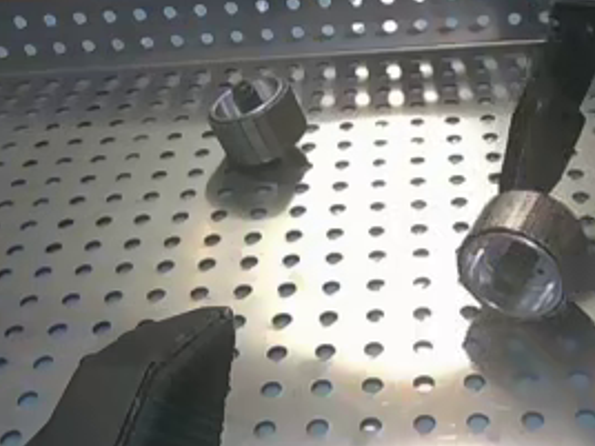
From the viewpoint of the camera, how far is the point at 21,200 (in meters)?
0.351

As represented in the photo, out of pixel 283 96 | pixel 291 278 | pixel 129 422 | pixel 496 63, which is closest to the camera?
pixel 129 422

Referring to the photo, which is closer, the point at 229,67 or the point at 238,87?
the point at 238,87

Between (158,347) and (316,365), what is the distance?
0.172 m

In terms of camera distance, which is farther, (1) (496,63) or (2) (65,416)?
(1) (496,63)

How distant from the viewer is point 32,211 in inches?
13.55

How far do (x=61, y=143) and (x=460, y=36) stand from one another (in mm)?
184

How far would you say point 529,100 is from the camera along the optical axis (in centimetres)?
27.7

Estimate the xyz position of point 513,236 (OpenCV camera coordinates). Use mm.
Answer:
(63, 4, 250)

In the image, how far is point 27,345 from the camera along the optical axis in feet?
0.925

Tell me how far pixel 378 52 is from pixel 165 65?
0.339 ft

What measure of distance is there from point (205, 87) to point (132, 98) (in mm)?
33

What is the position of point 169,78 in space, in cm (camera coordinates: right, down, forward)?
(-5.9, -6.8, 42.3)

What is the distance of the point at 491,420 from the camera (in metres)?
0.230

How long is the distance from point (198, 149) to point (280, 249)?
8.0cm

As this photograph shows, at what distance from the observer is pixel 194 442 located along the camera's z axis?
0.088 metres

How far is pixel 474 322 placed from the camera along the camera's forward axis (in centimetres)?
26.2

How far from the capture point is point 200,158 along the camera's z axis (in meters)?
0.359

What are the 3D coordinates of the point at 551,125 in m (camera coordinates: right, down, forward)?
(0.081, -0.031, 0.274)

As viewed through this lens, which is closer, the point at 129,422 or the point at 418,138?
the point at 129,422

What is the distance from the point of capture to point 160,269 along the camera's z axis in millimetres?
308

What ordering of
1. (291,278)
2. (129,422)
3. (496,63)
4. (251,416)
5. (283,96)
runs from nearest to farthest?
(129,422), (251,416), (291,278), (283,96), (496,63)

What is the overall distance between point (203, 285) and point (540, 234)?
0.372 feet
